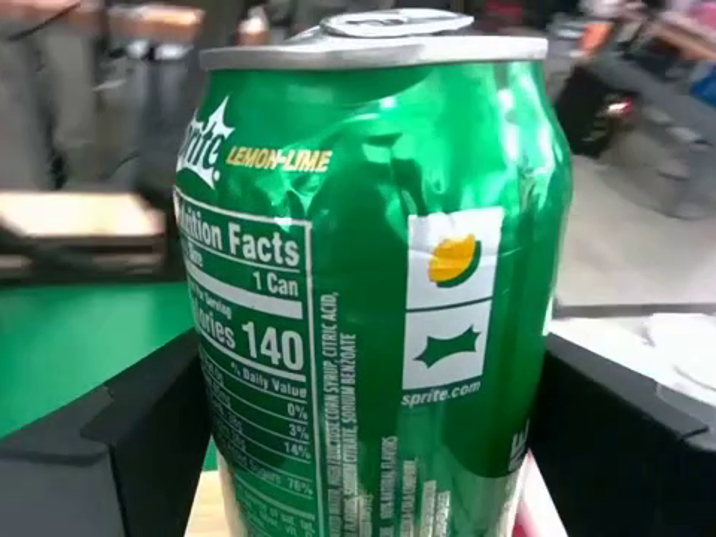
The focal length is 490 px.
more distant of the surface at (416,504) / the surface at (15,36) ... The surface at (15,36).
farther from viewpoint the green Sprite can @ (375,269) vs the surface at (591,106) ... The surface at (591,106).
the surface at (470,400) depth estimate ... 2.8 in.
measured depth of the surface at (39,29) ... 48.4 in.
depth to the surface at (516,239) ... 2.5 in.
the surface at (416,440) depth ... 2.8 in.
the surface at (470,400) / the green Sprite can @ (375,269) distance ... 1.0 in.
